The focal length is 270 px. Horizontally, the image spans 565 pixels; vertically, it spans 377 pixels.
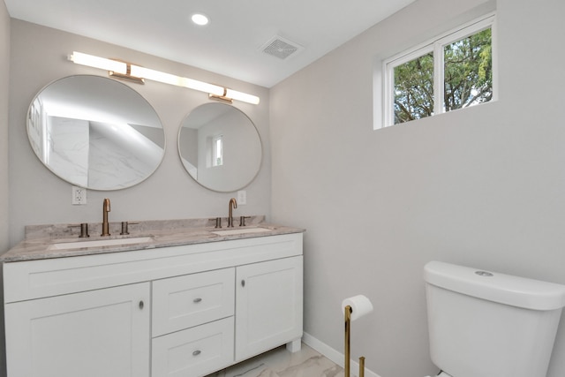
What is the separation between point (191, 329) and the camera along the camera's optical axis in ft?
5.21

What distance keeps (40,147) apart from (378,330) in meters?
2.34

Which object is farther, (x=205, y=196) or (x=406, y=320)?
(x=205, y=196)

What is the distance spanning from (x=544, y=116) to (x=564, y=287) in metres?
0.63

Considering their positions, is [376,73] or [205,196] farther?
[205,196]

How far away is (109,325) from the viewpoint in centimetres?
136

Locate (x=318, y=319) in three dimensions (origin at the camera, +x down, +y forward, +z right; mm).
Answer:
(994, 2086, 272)

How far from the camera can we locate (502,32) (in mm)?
1172

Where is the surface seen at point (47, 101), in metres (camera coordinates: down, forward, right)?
(-0.54, 1.70, -1.46)

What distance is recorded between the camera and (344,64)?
6.20 ft

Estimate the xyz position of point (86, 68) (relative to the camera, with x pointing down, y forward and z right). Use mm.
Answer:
(-795, 1814, -1300)

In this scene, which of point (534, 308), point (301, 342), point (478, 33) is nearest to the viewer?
point (534, 308)

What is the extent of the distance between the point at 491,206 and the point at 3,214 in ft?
8.04

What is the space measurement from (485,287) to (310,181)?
1.34m

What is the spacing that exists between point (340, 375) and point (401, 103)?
1783 mm

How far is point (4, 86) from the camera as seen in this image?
1510 mm

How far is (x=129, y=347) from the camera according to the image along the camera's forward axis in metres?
1.40

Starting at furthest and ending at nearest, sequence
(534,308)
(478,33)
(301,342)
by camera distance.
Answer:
(301,342) → (478,33) → (534,308)

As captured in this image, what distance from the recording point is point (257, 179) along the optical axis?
100 inches

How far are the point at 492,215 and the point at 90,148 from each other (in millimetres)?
2311

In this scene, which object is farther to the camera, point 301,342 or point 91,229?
point 301,342

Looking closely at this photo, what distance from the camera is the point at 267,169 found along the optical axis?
2611mm

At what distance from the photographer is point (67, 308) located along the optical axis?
1273mm
